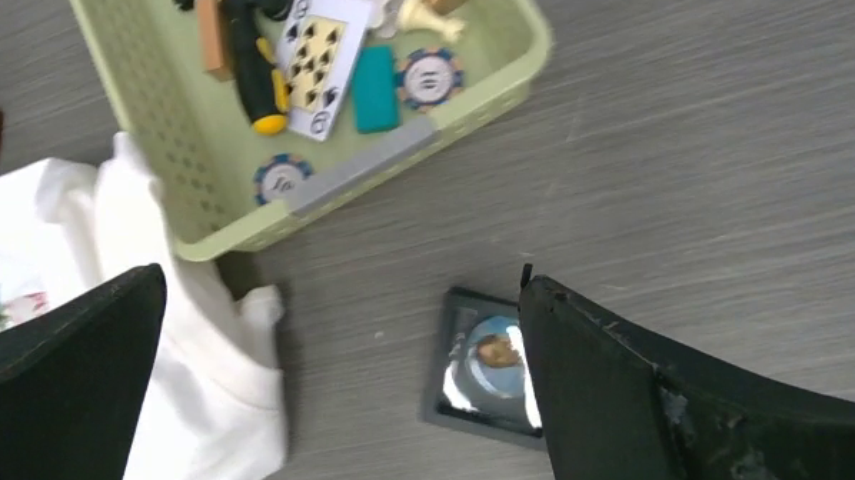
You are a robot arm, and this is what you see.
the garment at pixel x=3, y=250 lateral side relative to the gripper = Left
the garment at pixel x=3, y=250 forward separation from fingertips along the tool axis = 6.3 in
